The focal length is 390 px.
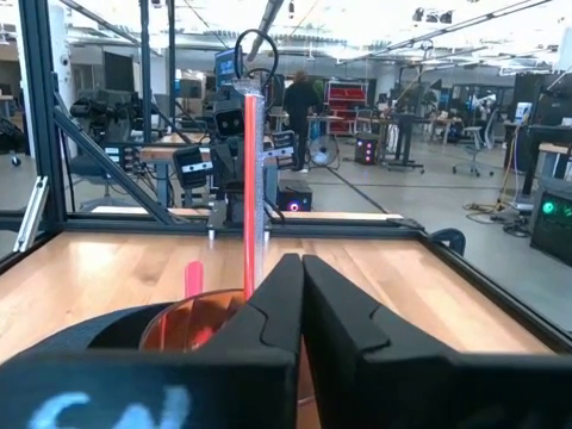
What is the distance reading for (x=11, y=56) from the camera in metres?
3.506

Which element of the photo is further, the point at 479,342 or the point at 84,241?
the point at 84,241

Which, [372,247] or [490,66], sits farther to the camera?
[490,66]

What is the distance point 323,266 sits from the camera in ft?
0.313

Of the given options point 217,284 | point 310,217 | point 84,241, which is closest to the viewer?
point 217,284

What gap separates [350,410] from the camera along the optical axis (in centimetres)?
6.6

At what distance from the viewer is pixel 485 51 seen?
15.038 feet

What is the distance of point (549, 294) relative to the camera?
241.2cm

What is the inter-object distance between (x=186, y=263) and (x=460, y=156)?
477.4 cm

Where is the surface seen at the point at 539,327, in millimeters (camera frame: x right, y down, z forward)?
(303, 135, 475)

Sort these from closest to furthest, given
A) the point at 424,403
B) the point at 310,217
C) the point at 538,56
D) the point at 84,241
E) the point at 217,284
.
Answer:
the point at 424,403
the point at 217,284
the point at 84,241
the point at 310,217
the point at 538,56

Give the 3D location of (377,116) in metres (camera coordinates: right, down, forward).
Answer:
(1.070, -1.165, 4.597)

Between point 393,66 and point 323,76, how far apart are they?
2.775 ft

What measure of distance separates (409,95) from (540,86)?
1.400 m

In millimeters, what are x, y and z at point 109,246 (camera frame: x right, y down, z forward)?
(-322, 57, 678)

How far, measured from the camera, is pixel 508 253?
304.6 centimetres

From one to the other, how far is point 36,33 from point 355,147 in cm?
425.0

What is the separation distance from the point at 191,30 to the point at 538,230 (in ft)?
12.085

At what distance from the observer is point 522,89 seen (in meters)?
3.681

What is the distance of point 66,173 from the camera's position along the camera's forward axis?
75.3cm

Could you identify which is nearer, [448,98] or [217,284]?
[217,284]

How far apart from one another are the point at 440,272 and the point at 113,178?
0.633m

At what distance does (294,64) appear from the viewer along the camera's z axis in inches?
171.71
